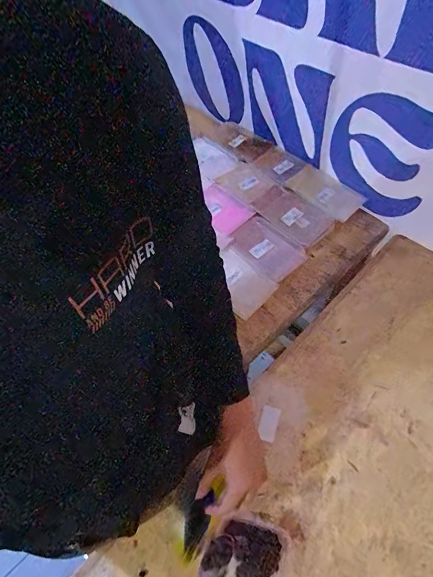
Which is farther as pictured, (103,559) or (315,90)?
(315,90)

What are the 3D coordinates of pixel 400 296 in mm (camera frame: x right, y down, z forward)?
(440, 19, 800)

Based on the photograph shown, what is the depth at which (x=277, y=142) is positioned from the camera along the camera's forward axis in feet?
3.353

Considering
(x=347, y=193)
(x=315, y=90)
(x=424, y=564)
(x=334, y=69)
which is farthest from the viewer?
(x=347, y=193)

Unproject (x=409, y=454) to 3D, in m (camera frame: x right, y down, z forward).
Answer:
(0.355, 0.304, 0.615)

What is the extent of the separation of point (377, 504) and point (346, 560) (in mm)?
102

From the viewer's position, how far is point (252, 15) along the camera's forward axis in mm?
796

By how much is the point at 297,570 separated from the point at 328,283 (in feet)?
1.860

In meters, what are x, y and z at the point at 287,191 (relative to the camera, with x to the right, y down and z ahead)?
(0.197, -0.269, 0.932)

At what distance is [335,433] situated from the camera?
2.087 feet

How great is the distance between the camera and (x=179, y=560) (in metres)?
0.542

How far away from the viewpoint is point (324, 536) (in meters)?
0.556

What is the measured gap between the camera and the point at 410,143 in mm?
730

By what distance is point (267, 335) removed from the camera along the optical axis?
2.445ft

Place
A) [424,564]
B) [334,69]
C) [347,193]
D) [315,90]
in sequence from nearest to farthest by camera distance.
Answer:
[424,564]
[334,69]
[315,90]
[347,193]

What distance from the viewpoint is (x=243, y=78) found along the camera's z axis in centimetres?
95.2

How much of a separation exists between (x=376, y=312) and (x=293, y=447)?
1.192 ft

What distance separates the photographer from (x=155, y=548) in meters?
0.552

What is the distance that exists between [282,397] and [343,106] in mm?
659

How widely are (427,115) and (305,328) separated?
49.4 cm

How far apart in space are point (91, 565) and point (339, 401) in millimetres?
515

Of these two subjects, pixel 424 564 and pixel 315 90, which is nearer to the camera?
pixel 424 564

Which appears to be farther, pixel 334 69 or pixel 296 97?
pixel 296 97
